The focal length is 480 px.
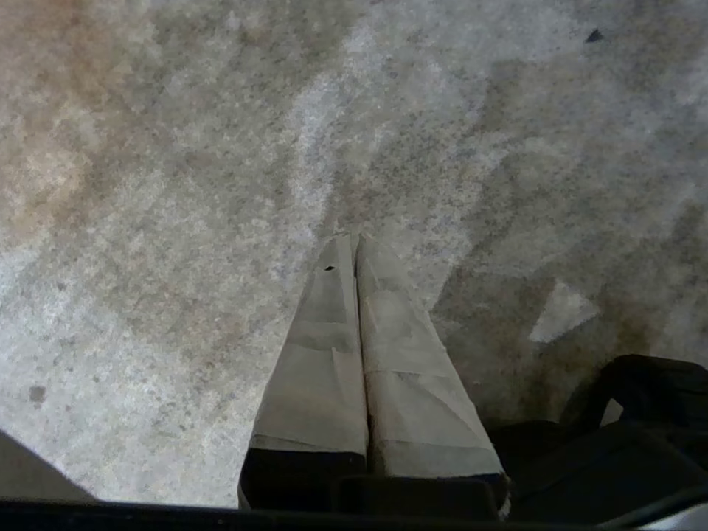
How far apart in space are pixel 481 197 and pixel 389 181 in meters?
0.090

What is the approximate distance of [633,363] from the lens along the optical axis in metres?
0.479

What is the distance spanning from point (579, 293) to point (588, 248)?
0.047 metres

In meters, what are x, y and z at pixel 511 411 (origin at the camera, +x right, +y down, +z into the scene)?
(0.168, 0.158, 0.532)

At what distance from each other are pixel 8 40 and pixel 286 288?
0.345m

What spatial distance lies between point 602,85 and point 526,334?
0.804ft

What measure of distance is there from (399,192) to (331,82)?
4.71 inches

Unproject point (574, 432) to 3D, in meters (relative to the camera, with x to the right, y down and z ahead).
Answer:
(0.233, 0.179, 0.529)

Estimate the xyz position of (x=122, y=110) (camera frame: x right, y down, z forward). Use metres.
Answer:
(-0.217, -0.145, 0.429)

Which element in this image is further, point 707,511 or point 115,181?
point 115,181

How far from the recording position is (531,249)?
48.8cm

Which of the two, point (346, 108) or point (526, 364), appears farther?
point (526, 364)

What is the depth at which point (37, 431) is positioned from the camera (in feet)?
1.652

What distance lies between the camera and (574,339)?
1.692 feet

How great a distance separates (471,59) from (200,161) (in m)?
0.265

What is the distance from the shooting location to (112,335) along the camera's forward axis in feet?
1.574

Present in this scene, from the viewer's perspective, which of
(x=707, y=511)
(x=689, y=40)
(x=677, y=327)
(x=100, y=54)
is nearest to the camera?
(x=707, y=511)

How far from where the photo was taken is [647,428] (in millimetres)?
341

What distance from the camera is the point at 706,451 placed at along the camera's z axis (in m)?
0.332

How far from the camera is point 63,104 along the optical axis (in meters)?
0.423

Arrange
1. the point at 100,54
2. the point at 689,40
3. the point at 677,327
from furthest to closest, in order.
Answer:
the point at 677,327
the point at 689,40
the point at 100,54

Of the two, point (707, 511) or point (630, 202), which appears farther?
point (630, 202)

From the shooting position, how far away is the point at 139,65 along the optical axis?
0.421 meters
